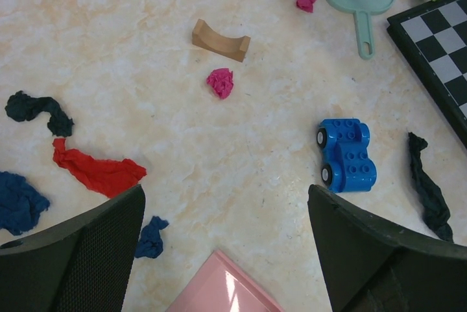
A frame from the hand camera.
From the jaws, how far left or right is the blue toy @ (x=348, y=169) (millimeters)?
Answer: Right 142 mm.
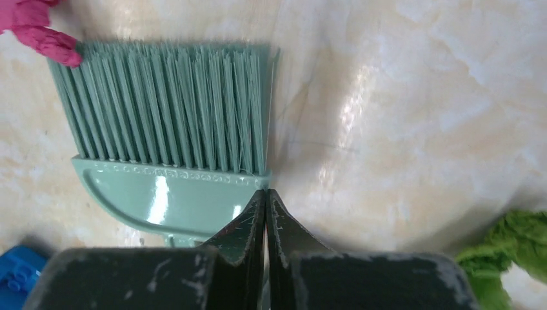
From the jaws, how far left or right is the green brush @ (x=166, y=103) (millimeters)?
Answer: Left 52 mm.
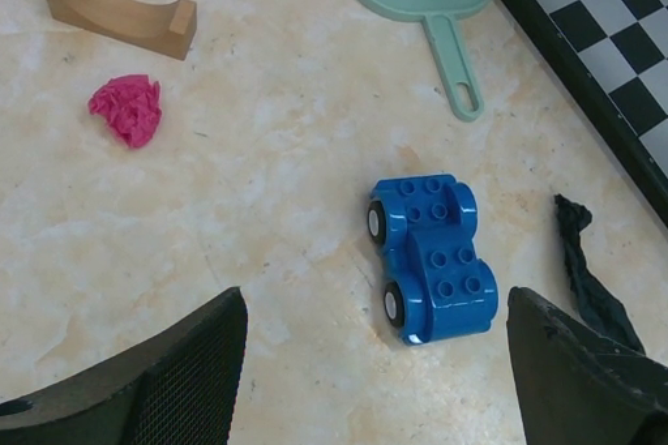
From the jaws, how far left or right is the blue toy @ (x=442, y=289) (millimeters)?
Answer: Right 34 mm.
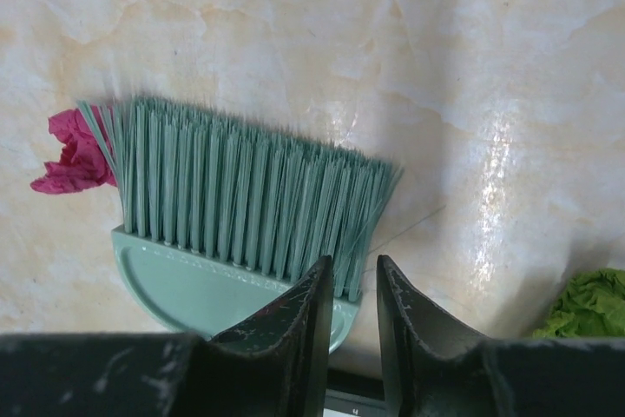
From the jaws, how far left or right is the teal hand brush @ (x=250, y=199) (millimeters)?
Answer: Left 46 mm.
